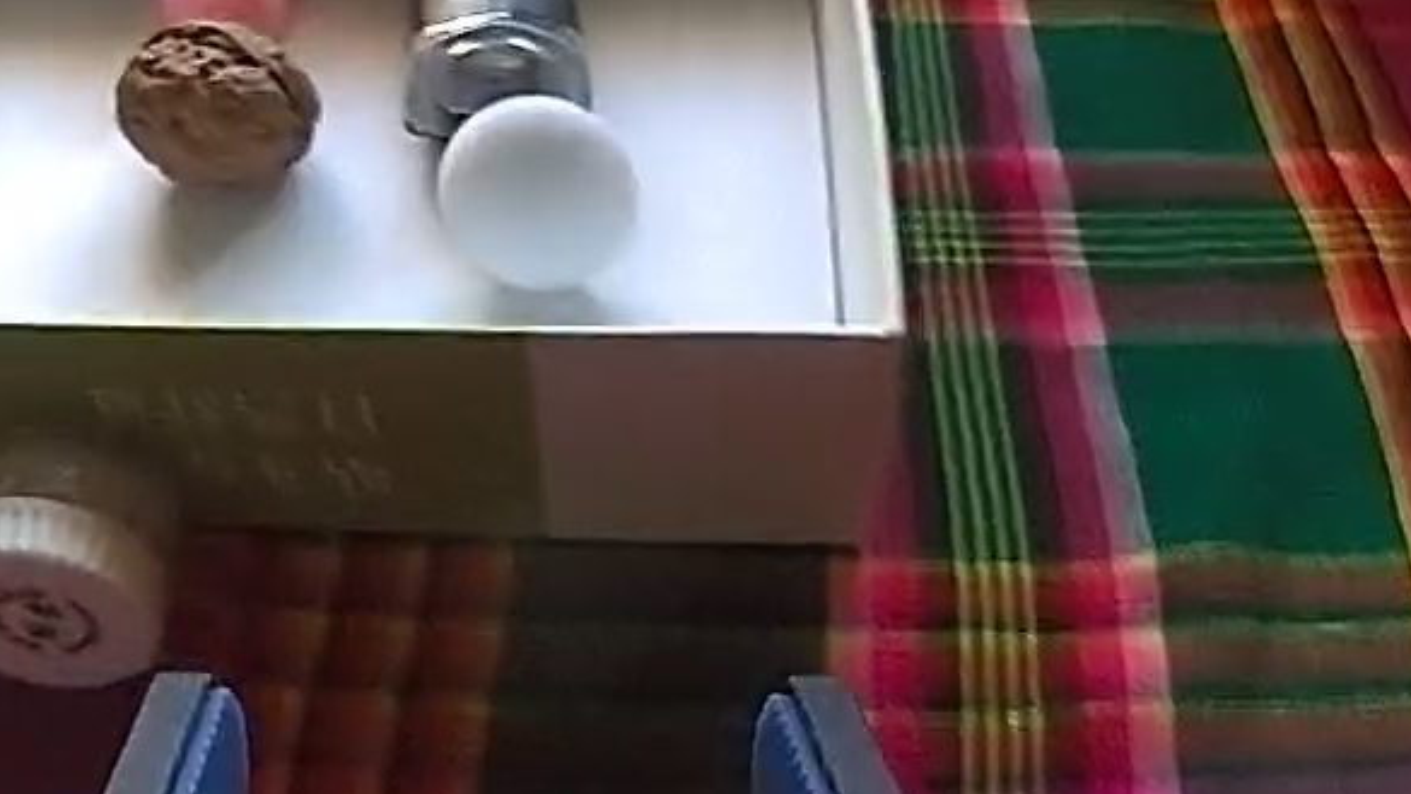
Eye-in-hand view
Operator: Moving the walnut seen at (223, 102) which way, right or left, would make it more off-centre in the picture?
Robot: left
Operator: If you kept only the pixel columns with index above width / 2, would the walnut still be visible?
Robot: no
